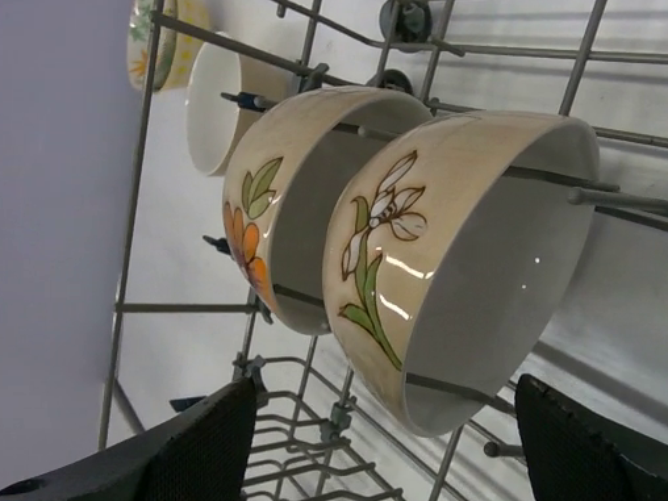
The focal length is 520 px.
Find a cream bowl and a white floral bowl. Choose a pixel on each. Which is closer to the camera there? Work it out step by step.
Cream bowl: at (216, 121), depth ≈ 47.4 cm
White floral bowl: at (292, 165), depth ≈ 18.4 cm
Compare the depths: 18.4 < 47.4
Answer: white floral bowl
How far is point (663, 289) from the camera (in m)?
0.219
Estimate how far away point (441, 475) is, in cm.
27.6
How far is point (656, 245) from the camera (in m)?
0.221
